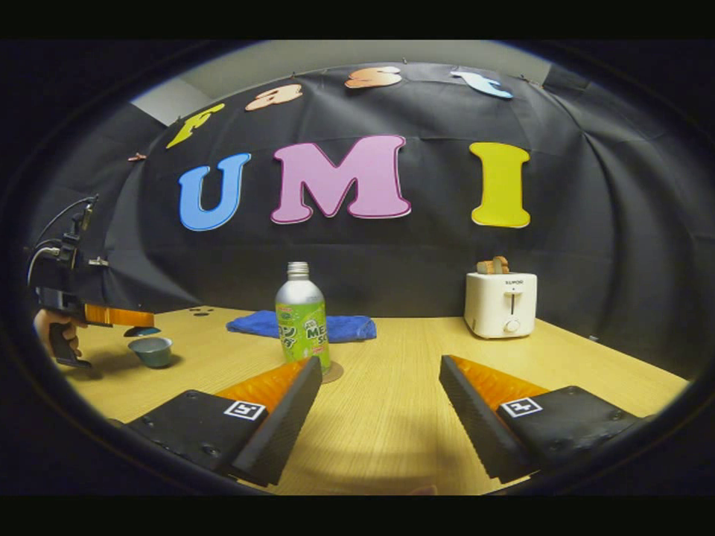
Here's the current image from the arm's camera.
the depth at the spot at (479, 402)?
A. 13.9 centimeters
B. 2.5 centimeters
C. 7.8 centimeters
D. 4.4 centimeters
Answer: C
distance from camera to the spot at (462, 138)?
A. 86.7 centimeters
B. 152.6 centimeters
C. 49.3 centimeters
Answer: C
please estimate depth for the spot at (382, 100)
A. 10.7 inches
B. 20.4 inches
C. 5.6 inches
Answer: B
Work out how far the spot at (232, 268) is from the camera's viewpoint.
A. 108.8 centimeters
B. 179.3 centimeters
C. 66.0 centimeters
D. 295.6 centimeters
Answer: C
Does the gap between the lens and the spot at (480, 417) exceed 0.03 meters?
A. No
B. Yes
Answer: B
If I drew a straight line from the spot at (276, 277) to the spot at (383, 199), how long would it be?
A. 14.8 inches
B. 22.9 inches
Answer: A
